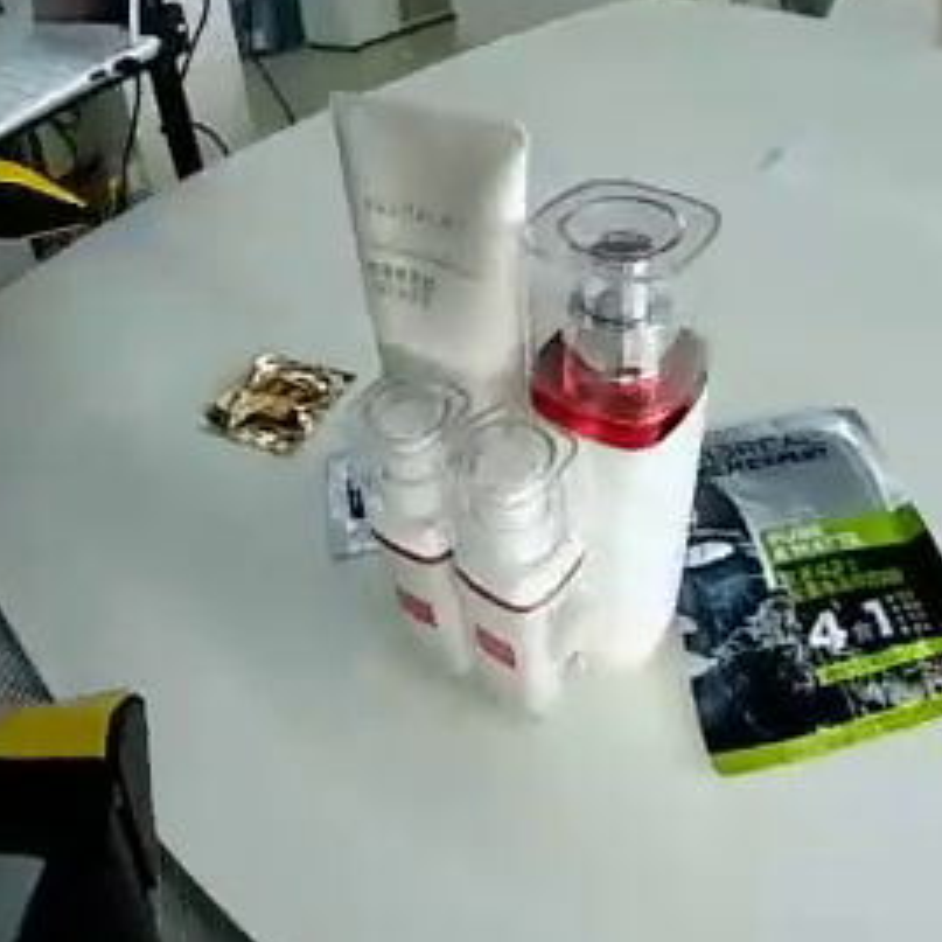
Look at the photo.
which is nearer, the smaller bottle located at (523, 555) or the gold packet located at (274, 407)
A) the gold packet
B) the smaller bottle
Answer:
B) the smaller bottle
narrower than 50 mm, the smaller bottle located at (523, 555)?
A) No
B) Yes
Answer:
B) Yes
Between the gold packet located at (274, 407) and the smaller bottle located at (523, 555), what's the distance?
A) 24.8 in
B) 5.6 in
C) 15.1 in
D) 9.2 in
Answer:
D) 9.2 in
